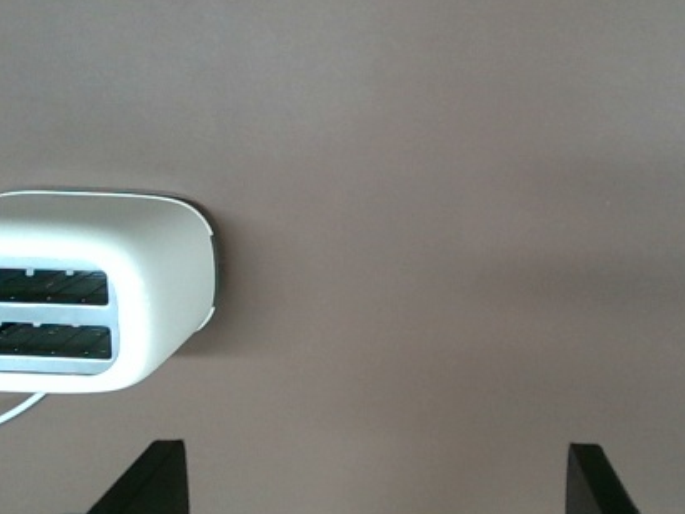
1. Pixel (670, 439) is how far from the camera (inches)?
24.8in
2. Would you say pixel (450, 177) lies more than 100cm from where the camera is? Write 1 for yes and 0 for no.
0
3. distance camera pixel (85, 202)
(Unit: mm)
591mm
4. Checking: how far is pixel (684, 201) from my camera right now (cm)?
57.7cm
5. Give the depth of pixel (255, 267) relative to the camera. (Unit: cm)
63.7cm
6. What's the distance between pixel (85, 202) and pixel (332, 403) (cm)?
29.7cm
